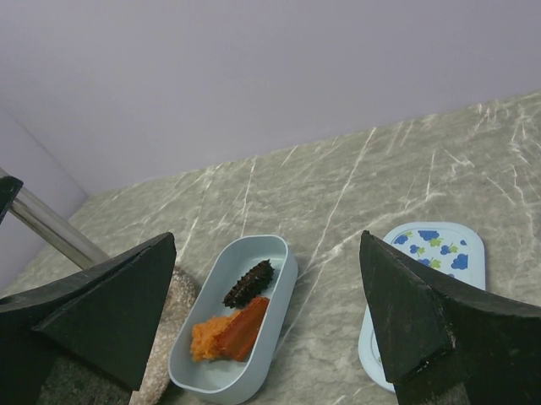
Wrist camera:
deeper of pixel <199, 169> and pixel <478, 213>	pixel <199, 169>
pixel <298, 89> depth	23 inches
more distant of pixel <505, 112> / pixel <57, 308>	pixel <505, 112>
camera depth of pixel <232, 131>	26 inches
range to pixel <176, 136>	28 inches
